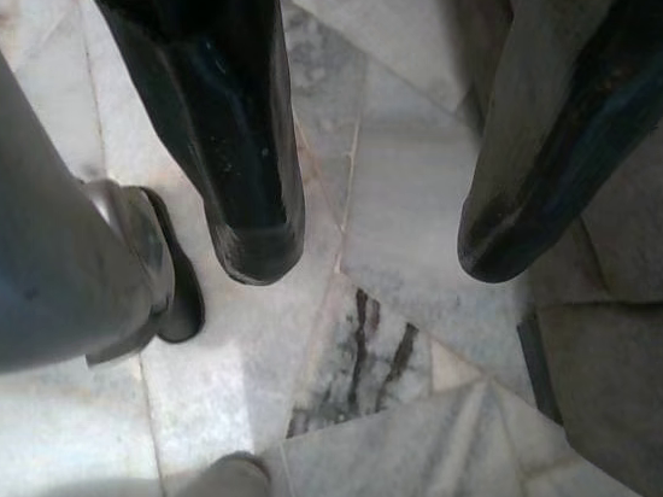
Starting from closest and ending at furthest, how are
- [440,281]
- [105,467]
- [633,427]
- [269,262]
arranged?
[269,262]
[633,427]
[105,467]
[440,281]

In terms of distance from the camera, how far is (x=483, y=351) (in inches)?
25.07

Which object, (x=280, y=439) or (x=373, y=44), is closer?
(x=280, y=439)

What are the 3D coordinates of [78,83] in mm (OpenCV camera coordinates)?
(-317, -207, 609)

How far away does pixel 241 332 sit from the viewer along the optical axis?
0.59 meters

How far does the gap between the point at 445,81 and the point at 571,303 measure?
371 mm

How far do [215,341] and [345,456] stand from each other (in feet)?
0.71

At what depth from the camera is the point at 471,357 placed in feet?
2.08

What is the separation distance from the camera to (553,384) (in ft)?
1.81

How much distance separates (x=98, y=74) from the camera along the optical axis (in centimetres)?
61.5

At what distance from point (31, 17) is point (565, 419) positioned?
0.82 metres

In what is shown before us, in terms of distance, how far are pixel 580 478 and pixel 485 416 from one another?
16.5 centimetres

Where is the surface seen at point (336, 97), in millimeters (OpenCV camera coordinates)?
(8, -208, 660)

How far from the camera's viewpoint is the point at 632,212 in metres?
0.35

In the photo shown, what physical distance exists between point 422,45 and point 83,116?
470 millimetres

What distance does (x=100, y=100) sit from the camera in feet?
2.00

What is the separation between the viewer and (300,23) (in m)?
0.67

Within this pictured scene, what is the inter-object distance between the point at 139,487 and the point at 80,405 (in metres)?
0.12

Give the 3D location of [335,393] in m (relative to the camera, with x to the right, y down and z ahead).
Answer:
(0.006, 0.184, 0.597)

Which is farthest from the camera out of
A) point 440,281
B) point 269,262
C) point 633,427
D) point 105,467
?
point 440,281

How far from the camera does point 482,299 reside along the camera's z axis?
64.7cm

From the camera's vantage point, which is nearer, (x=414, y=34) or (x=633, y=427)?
(x=633, y=427)
